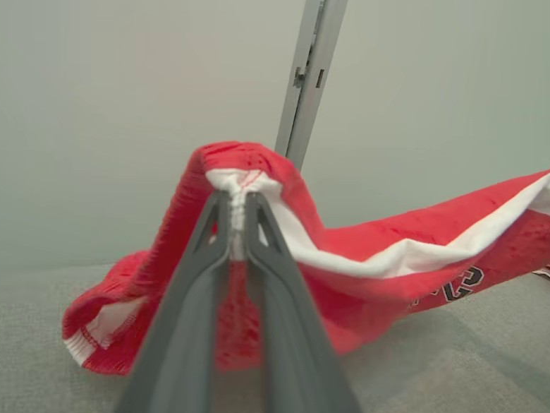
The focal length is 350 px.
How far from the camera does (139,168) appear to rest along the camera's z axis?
59.4 centimetres

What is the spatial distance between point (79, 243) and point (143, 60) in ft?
1.201

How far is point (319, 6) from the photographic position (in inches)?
22.49

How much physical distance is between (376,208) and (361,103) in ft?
0.938

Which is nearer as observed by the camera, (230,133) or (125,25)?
(125,25)

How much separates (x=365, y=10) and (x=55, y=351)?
0.660 m

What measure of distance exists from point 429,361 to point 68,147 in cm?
56.1

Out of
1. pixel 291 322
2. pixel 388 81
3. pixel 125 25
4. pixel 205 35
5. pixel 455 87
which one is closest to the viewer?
pixel 291 322

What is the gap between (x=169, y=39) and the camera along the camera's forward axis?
50.2 cm

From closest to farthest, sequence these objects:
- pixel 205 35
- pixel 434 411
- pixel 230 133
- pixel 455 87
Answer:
1. pixel 434 411
2. pixel 205 35
3. pixel 230 133
4. pixel 455 87

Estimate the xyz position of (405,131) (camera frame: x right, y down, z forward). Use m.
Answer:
(0.282, -0.164, 0.784)

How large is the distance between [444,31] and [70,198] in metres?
0.768

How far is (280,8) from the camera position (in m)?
0.546

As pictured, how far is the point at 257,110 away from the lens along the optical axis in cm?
62.5

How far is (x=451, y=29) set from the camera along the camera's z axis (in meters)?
0.686

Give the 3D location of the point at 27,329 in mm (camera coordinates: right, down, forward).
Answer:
(-199, 101, 257)

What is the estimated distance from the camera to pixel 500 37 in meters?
0.742

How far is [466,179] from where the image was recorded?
0.953 meters

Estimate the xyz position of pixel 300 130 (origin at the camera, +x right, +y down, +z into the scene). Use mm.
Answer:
(49, -151, 686)

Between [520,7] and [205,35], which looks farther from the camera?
[520,7]

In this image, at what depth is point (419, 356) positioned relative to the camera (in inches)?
12.75

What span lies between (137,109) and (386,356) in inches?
19.07

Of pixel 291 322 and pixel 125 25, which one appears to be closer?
pixel 291 322
